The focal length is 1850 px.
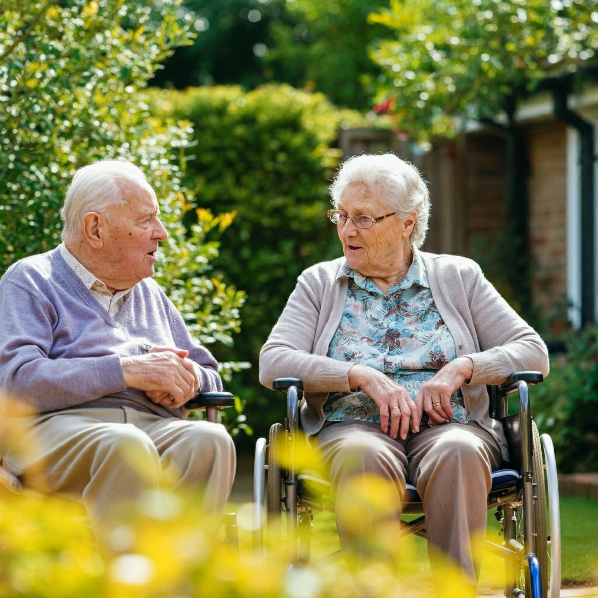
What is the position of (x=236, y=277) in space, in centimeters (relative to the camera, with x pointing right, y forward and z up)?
(-43, 1282, 15)

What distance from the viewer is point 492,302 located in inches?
234

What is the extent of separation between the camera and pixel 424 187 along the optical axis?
614cm

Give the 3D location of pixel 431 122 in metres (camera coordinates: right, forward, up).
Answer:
(0.99, 13.80, 1.31)

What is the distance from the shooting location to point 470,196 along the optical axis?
15.6m

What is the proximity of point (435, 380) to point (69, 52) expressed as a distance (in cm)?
267

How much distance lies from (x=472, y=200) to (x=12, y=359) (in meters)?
11.1

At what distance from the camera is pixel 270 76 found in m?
23.5

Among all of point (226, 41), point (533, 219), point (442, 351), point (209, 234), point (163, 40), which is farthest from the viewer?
point (226, 41)

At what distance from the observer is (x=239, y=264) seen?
12.8 metres

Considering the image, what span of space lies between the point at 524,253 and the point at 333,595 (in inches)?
532

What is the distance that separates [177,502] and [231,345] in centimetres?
802

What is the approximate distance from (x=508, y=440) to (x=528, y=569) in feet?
2.55

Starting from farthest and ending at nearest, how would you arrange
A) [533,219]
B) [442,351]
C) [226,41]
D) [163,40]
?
[226,41] > [533,219] > [163,40] > [442,351]

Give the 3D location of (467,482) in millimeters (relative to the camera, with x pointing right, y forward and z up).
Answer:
(455, 4981, -493)

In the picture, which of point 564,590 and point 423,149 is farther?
point 423,149

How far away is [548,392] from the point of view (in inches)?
468

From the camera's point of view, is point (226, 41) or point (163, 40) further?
point (226, 41)

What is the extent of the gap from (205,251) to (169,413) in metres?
2.49

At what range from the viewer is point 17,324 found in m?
4.96

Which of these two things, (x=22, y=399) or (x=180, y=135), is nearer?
(x=22, y=399)

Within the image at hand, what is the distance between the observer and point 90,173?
5365mm

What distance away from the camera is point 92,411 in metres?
4.98
